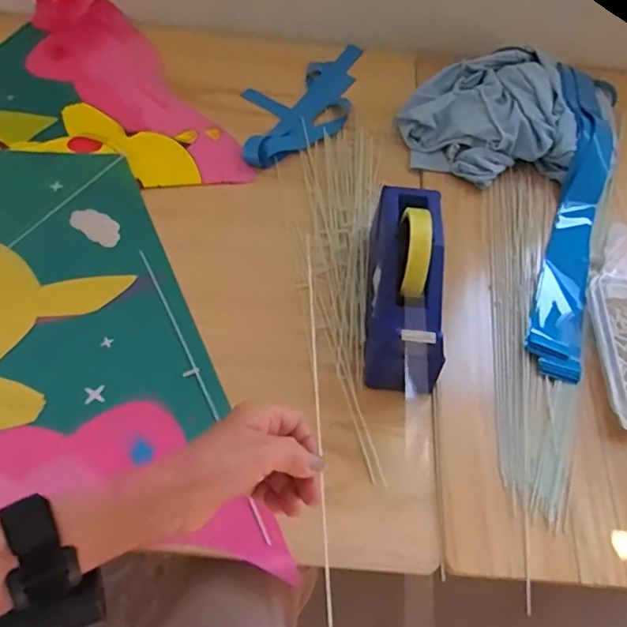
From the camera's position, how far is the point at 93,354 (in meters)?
0.574

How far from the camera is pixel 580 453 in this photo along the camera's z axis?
0.543 meters

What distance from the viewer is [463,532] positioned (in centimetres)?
49.8

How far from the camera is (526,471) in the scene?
52.6cm

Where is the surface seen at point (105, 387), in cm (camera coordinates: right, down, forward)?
(-20.8, 7.4, 55.4)

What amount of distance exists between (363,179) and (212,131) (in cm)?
22.1

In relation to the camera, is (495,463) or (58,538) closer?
(58,538)

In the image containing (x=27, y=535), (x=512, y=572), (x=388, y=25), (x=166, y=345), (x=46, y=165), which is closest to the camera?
(x=27, y=535)

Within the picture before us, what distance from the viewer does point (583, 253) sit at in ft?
2.245

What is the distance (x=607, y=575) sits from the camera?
0.474m

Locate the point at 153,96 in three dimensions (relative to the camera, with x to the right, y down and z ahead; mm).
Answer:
(-222, -301, 768)

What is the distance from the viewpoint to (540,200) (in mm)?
720

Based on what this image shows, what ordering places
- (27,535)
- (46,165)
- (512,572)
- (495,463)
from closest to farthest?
1. (27,535)
2. (512,572)
3. (495,463)
4. (46,165)

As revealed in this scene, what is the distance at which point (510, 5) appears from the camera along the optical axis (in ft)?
3.783

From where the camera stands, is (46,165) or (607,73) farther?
(607,73)

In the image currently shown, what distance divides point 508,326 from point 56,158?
0.603 metres

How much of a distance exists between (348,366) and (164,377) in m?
0.188

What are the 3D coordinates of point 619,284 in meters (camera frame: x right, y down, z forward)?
(0.340, -0.032, 0.615)

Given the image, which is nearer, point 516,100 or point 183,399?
point 183,399

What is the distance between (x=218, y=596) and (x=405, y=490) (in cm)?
19.0

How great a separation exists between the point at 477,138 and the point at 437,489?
45.7 cm

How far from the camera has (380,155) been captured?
75.1cm
